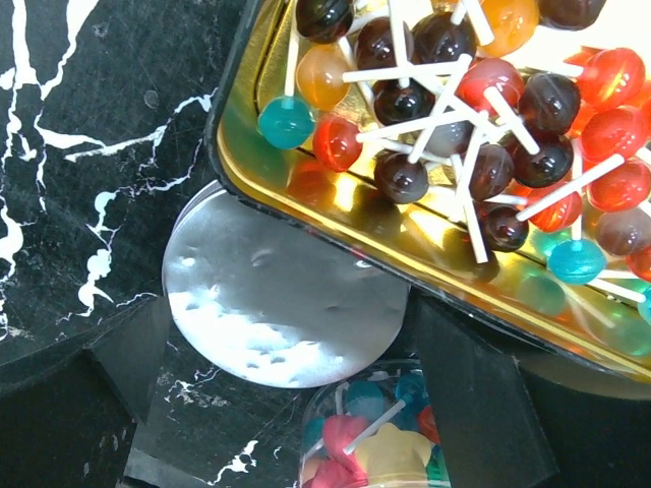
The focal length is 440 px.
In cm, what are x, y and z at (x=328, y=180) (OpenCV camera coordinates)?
(0.0, -1.7, 12.1)

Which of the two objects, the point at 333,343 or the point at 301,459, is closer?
the point at 333,343

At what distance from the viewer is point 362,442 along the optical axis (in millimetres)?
147

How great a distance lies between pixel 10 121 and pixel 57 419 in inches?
4.09

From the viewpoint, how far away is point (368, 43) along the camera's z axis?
0.343 feet

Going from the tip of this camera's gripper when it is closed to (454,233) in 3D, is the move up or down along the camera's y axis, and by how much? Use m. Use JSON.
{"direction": "up", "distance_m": 0.024}

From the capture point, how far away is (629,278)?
5.56 inches

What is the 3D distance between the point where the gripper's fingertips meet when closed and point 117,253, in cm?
6.6

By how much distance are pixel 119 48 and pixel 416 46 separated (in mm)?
83

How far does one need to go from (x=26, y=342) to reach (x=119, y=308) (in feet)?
0.165

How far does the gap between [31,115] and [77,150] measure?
17 millimetres

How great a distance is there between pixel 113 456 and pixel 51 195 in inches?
3.58

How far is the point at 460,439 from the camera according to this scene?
0.112 m

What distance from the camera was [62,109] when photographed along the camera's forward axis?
0.131 m

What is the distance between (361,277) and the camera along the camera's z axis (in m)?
0.137

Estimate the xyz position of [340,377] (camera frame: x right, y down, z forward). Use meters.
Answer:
(0.005, 0.047, 0.154)

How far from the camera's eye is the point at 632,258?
13.2 centimetres

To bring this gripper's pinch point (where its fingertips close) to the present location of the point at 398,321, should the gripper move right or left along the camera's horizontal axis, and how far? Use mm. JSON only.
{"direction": "right", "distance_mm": 35}

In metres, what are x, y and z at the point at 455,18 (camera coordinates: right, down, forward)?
(0.029, -0.051, 0.102)

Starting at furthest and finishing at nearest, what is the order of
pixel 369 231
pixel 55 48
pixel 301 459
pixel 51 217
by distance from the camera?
pixel 301 459 → pixel 51 217 → pixel 55 48 → pixel 369 231

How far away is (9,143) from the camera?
137 mm

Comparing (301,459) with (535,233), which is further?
(301,459)

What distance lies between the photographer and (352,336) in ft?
0.479

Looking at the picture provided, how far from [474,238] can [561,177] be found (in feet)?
0.091

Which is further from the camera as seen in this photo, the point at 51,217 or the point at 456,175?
the point at 51,217

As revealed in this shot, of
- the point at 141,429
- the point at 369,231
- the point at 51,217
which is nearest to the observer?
the point at 369,231

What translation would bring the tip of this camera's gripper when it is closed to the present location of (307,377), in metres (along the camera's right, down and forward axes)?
(0.005, 0.026, 0.005)
